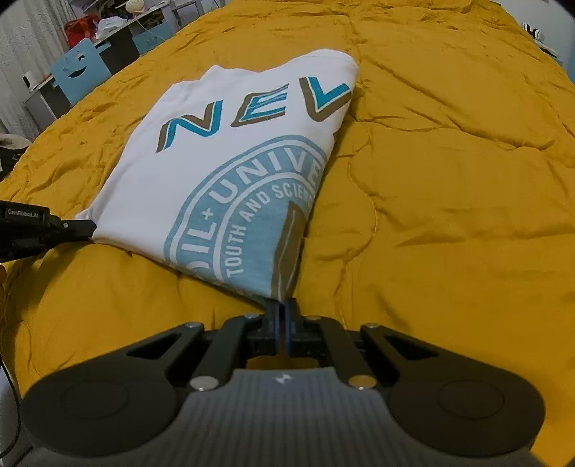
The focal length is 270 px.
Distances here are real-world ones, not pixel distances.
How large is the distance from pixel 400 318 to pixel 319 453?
0.12 meters

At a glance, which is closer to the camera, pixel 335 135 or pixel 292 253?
pixel 292 253

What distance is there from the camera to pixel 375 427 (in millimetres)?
43

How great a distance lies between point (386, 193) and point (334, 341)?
146 millimetres

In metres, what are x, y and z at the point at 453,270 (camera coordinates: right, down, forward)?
(0.107, 0.018, 0.144)

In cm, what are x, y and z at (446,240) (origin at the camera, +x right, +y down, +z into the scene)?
(11.0, -0.1, 15.7)

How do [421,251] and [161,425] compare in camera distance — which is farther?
[421,251]

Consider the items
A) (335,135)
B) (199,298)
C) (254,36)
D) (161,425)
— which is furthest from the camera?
(254,36)

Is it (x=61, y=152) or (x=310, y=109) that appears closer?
(x=310, y=109)

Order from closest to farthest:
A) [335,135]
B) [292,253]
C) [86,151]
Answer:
[292,253] < [335,135] < [86,151]

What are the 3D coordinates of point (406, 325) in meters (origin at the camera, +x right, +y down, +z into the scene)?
(0.070, 0.047, 0.136)

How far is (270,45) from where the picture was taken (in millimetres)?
469

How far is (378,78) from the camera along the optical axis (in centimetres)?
30.4

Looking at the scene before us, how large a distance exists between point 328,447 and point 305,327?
61mm

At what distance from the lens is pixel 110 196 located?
22.6 centimetres

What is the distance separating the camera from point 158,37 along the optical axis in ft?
4.54

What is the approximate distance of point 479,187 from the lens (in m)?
0.17

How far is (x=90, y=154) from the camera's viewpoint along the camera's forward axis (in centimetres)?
32.8

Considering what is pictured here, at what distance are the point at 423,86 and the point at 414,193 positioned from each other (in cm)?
20.3

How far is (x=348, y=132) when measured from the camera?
0.803ft

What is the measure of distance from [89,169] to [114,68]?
214.5 centimetres

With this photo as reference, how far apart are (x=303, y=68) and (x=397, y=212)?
21.0cm

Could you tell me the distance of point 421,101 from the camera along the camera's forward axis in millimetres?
256
